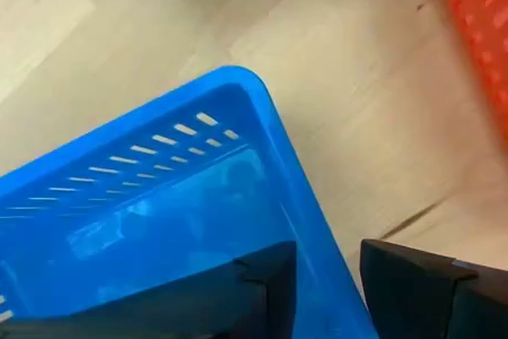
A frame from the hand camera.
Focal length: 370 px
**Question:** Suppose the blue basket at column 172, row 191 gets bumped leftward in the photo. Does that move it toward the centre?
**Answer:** no

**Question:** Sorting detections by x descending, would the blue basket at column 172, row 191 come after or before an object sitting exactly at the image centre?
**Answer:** after

